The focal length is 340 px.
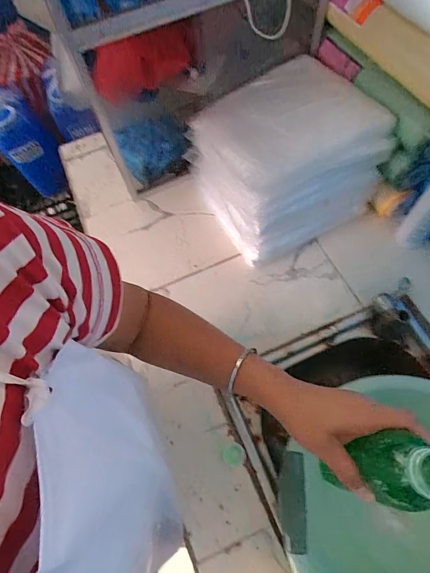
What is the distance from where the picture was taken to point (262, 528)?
1.474 ft

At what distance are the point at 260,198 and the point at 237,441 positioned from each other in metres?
0.36

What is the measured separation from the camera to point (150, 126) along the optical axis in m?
0.66

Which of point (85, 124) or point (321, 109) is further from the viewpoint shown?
point (85, 124)

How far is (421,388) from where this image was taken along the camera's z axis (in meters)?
0.49

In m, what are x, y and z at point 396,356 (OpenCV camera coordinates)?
(0.305, 0.118, 0.565)

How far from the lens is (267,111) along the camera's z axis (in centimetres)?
56.2

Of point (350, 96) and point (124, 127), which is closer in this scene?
point (350, 96)

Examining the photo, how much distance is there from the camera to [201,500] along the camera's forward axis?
47.3 centimetres

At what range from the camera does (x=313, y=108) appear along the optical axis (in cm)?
53.0

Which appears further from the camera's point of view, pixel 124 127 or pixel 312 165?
pixel 124 127

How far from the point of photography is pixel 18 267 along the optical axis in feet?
0.68

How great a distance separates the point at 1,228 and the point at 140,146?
555mm

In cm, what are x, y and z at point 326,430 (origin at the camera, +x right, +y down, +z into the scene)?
(10.2, 13.1, 30.6)

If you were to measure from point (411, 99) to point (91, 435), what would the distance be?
0.66 meters

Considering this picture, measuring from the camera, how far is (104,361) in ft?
0.93

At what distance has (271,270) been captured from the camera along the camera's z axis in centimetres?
60.9

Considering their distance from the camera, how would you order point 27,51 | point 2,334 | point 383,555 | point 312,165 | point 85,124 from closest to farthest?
point 2,334, point 312,165, point 383,555, point 85,124, point 27,51

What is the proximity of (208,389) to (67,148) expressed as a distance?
66.0 cm

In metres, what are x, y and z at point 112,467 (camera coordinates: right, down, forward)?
(-0.073, 0.128, 0.237)

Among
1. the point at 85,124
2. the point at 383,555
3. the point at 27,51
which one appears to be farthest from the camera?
the point at 27,51

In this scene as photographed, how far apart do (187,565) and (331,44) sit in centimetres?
143.9

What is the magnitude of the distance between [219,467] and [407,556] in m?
0.32
